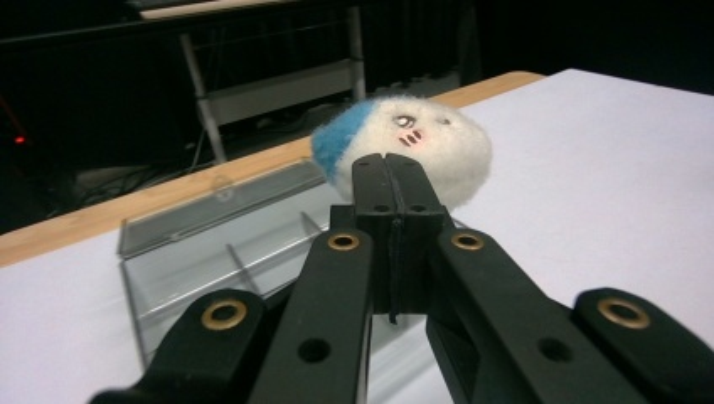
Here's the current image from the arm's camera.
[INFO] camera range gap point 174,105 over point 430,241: 5.3 ft.
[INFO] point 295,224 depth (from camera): 0.9 ft.
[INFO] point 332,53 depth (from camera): 7.1 ft.
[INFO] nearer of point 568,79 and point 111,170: Point 568,79.
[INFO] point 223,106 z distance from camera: 5.5 ft.
